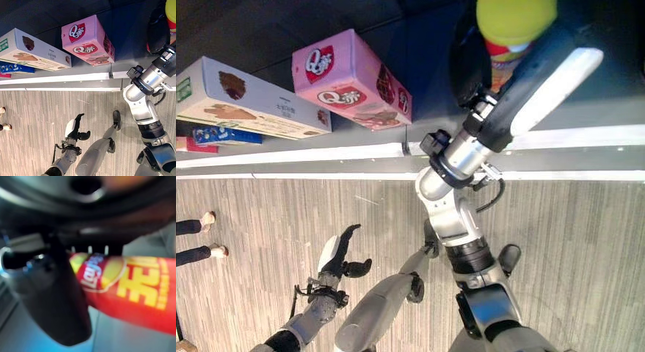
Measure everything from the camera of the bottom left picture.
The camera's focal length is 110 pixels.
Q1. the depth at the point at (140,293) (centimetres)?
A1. Estimated at 6.8 centimetres.

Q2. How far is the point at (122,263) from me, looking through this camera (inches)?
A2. Depth: 3.0 inches.

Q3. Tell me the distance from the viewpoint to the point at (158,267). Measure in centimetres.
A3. Maybe 6.9 centimetres.

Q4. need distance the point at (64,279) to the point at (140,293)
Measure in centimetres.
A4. It comes to 4.8 centimetres.

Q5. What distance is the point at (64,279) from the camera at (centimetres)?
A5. 6.2 centimetres or so.

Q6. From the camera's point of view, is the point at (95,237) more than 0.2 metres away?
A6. No

